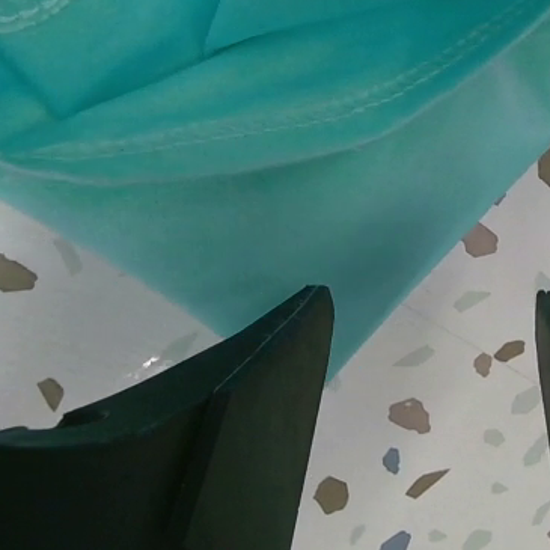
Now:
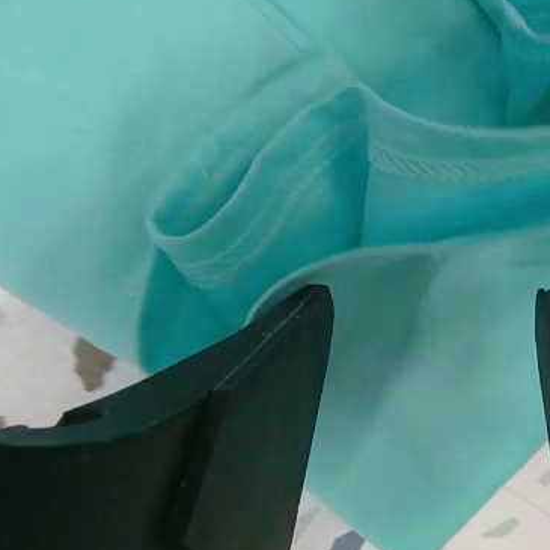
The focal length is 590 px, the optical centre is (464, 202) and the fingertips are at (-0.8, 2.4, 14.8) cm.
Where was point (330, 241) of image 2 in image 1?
[170, 2]
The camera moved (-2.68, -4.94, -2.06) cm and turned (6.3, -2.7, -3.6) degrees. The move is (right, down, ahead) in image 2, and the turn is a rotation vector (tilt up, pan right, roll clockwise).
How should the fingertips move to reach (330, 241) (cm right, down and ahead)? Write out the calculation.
Match in image 1: (170, 2)
Lens distortion: small
Without the rotation = (170, 2) rotated by (-6.3, 2.7, 3.6) degrees = (223, 59)
Shift in y = 59 − 241 = -182 px
Pixels from centre = 59 − 202 = -143 px
Depth = (focal length × move down − pixels from centre × move ahead) ÷ shift = (590 × (-4.94) − (-143) × (-2.06)) ÷ (-182) = (-2914.6 − 294.58) ÷ (-182) = -3209.18 ÷ (-182) = 17.6 cm
Right of the camera = (x − centre x) × depth ÷ focal length = (330 − 464) × 17.6 ÷ 590 = -4.0 cm
Down from the camera = (y − centre y) × depth ÷ focal length = (241 − 202) × 17.6 ÷ 590 = 1.2 cm
From the fingertips = (right, down, depth) − fingertips = (-4.0, 1.2, 17.6) − (-0.8, 2.4, 14.8) = (-3.2, -1.2, 2.8) cm
If I closed now, would that point be between the fingertips? no
